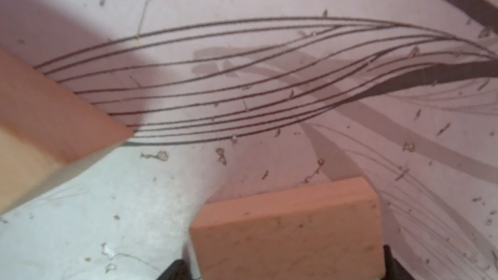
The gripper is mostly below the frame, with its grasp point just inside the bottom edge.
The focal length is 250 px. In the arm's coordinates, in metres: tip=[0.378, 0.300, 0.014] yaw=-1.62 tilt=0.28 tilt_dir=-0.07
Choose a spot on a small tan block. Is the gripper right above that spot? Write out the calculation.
Small tan block: pixel (286, 241)
Going straight down, the gripper lands at: (287, 274)
Gap right in the image ≈ 0.000 m
Gap up in the image ≈ 0.021 m
Image right, in the arm's axes = (cos(yaw), sin(yaw)) = (cos(-1.62), sin(-1.62)) = (-0.049, -0.999)
Image up, in the arm's axes = (-sin(yaw), cos(yaw)) = (0.999, -0.049)
Move = gap right · image right + gap up · image up = 0.000 · (-0.049, -0.999) + 0.021 · (0.999, -0.049) = (0.021, -0.001) m
New position = tip + move = (0.378, 0.300) + (0.021, -0.001) = (0.399, 0.299) m
Distance to move = √(0.021² + (-0.001)²) = 0.021 m
Lined up (within 0.02 m)? 0.021 ≥ 0.02, so no
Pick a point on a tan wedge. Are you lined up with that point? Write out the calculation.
Tan wedge: pixel (0, 129)
Going straight down, the gripper lands at: (287, 274)
Gap right in the image ≈ -0.065 m
Gap up in the image ≈ 0.057 m
Image right, in the arm's axes = (cos(yaw), sin(yaw)) = (cos(-1.62), sin(-1.62)) = (-0.049, -0.999)
Image up, in the arm's axes = (-sin(yaw), cos(yaw)) = (0.999, -0.049)
Move = gap right · image right + gap up · image up = -0.065 · (-0.049, -0.999) + 0.057 · (0.999, -0.049) = (0.060, 0.062) m
New position = tip + move = (0.378, 0.300) + (0.060, 0.062) = (0.438, 0.362) m
Distance to move = √(0.060² + 0.062²) = 0.086 m
Lined up (within 0.02 m)? 0.086 ≥ 0.02, so no
